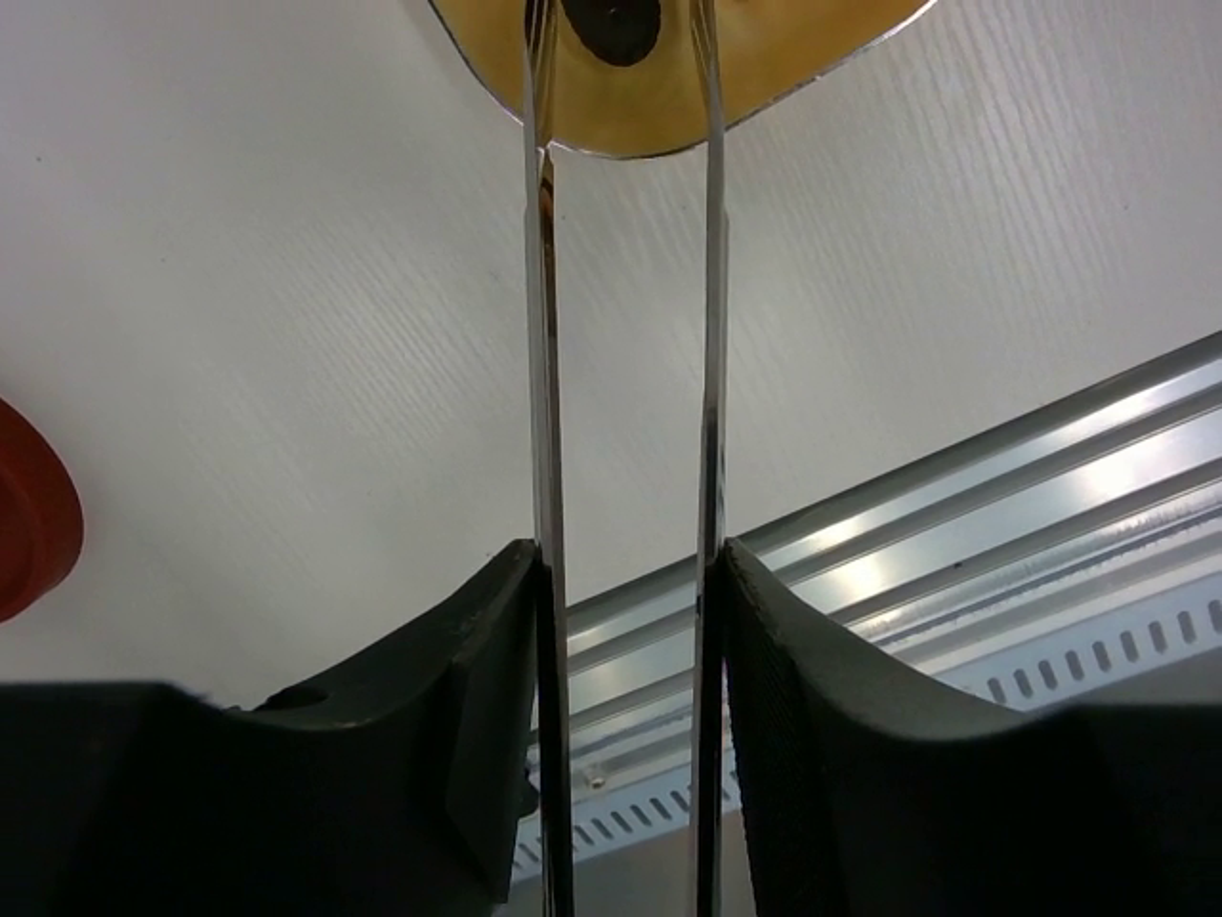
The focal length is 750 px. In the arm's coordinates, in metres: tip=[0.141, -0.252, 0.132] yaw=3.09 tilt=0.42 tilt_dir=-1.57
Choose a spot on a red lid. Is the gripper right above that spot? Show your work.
Red lid: pixel (41, 505)
Going straight down, the gripper lands at: (638, 364)
Error right in the image: about -0.227 m
Error up in the image: about -0.053 m
Image right, in the arm's axes = (cos(yaw), sin(yaw)) = (cos(3.09), sin(3.09)) = (-0.999, 0.052)
Image up, in the arm's axes = (-sin(yaw), cos(yaw)) = (-0.052, -0.999)
Move = error right * image right + error up * image up = -0.227 * (-0.999, 0.052) + (-0.053) * (-0.052, -0.999) = (0.230, 0.041) m
Goal = tip + move = (0.141, -0.252) + (0.230, 0.041) = (0.371, -0.211) m
Distance to move = sqrt(0.230^2 + 0.041^2) = 0.234 m
Lined up (within 0.02 m)? 0.234 >= 0.02, so no
